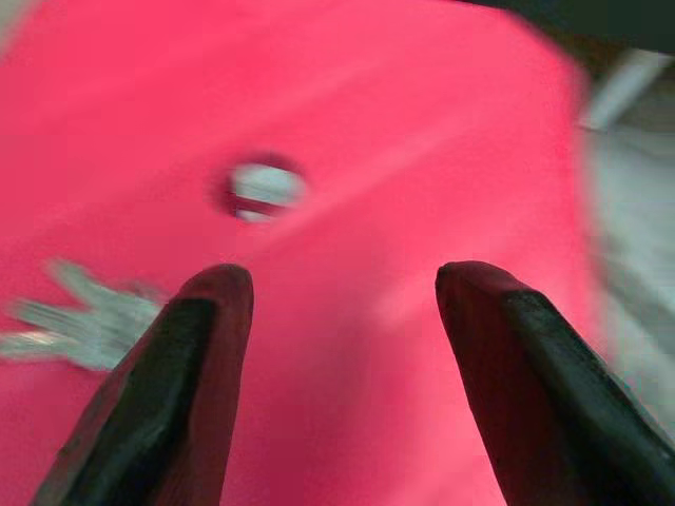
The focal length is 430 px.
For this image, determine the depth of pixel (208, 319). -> 6.8 centimetres
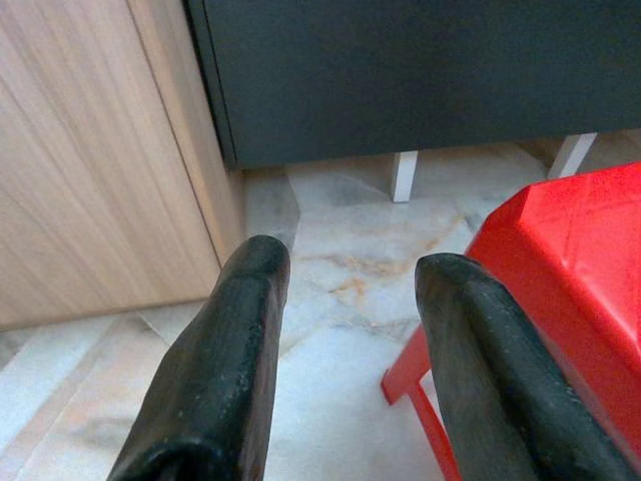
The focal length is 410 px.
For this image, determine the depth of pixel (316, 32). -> 54.9 centimetres
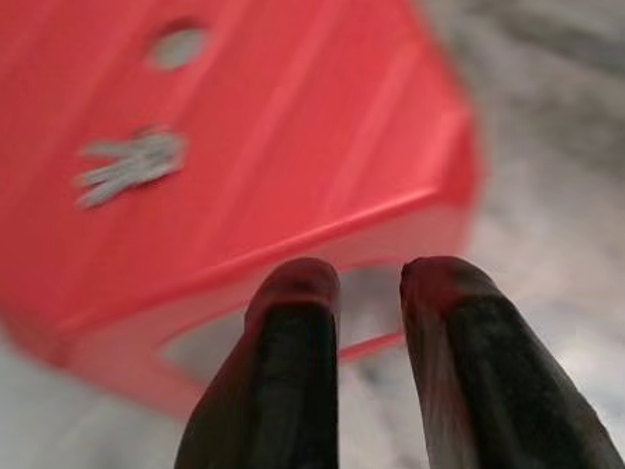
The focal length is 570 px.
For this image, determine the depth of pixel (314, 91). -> 30.6 centimetres
